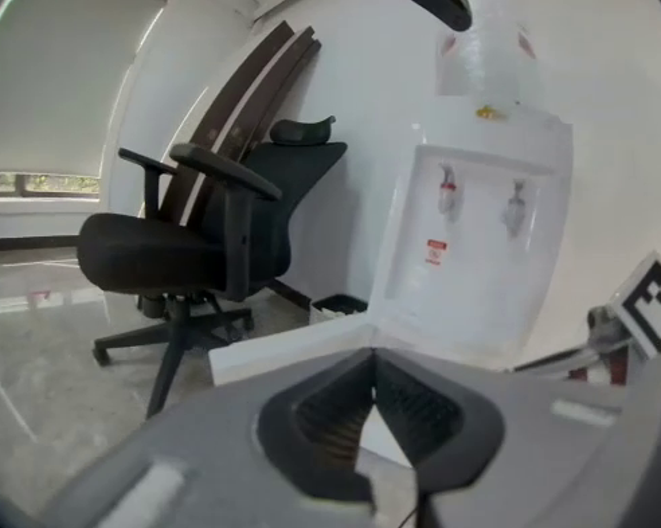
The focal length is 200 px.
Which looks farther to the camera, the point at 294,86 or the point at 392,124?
the point at 294,86

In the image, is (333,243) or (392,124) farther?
(333,243)

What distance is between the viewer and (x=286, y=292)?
1201 millimetres

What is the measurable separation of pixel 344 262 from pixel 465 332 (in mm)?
672

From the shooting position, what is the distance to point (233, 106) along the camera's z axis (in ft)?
2.621

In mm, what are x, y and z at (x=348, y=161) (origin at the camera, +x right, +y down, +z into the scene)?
(75, -470, 862)

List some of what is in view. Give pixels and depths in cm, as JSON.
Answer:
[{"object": "dispenser", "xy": [477, 246], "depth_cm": 27.8}]

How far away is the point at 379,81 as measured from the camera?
28.26 inches

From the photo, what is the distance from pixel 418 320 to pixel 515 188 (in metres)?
0.277

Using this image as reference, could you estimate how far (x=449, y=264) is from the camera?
1.010 feet

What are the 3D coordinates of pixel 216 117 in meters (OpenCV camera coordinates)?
(-0.560, -0.670, 0.774)

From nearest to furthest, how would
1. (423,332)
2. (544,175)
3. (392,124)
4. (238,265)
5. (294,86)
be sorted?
(544,175) → (423,332) → (238,265) → (392,124) → (294,86)

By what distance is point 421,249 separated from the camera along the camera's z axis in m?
0.334

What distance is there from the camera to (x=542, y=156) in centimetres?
17.3

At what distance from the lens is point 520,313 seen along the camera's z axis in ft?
0.789

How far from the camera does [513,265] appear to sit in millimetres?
244

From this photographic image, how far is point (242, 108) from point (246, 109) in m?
0.021

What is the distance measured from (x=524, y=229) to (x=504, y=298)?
0.389 ft
